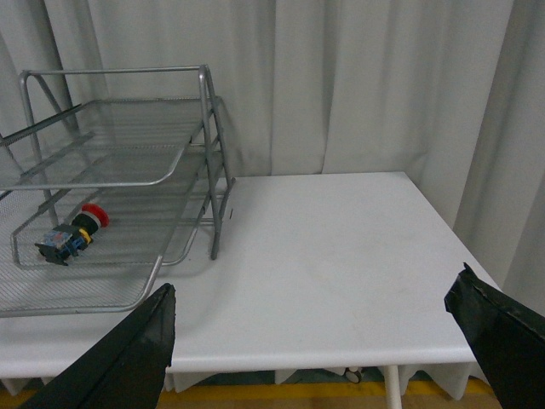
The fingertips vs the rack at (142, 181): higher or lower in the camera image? lower
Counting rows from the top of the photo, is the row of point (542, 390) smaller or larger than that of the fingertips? larger
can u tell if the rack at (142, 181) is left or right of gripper left
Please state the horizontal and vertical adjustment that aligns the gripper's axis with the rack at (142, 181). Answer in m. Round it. 0.16 to the left / 0.10 down
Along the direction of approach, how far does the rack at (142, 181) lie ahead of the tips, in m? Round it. 0.28
